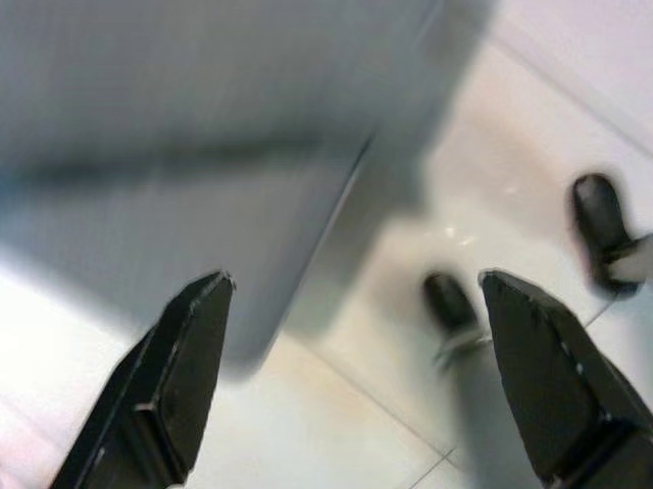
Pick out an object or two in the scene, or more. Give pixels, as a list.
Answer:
- pale tiled floor (338, 427)

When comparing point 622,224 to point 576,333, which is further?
point 622,224

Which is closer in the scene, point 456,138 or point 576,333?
point 576,333

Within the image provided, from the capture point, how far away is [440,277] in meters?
0.661

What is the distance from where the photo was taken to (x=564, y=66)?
2.006 ft

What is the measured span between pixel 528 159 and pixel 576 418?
63.9 cm

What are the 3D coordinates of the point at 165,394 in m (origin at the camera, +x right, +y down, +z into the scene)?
(-0.028, 0.026, 0.070)

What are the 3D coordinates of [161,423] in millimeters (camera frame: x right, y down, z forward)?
(-29, 31, 70)

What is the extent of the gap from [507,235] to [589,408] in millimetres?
623

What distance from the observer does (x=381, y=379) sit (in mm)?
708

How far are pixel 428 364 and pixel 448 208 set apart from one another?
0.847 ft

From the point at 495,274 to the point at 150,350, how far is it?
84 millimetres

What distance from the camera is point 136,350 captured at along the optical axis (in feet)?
0.256

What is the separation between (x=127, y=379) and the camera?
72 millimetres

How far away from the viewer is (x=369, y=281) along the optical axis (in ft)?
2.255

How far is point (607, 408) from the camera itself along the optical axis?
0.221 feet

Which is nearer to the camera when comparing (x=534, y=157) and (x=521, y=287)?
(x=521, y=287)

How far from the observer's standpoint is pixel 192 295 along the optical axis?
0.300ft
